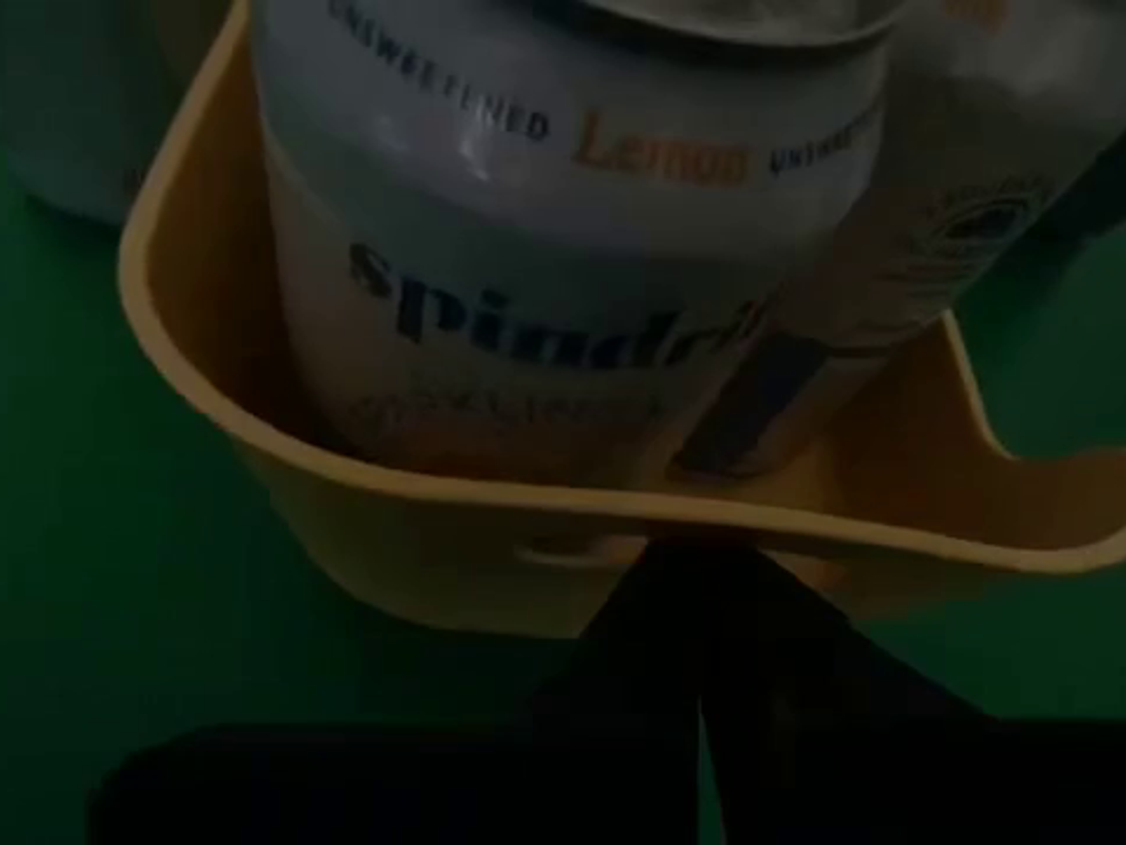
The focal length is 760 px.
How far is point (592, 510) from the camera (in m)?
0.09
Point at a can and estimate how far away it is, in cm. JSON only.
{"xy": [568, 172], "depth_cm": 7.1}
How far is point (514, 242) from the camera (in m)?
0.07
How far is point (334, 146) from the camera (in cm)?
7.4
